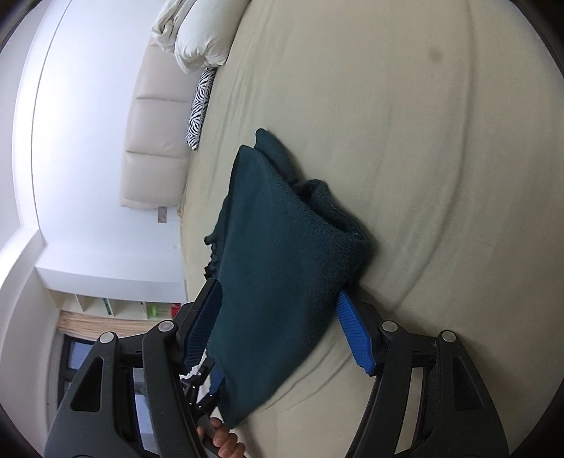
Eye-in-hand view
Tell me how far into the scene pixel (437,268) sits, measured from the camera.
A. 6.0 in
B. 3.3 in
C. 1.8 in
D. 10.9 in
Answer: B
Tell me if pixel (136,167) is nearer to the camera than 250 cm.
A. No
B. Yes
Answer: B
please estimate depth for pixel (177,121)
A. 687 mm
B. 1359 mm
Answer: B
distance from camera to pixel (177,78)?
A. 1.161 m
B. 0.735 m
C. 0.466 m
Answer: A
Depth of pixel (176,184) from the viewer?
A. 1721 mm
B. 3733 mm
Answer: A
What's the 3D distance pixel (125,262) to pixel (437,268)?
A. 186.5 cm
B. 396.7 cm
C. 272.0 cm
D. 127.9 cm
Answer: C
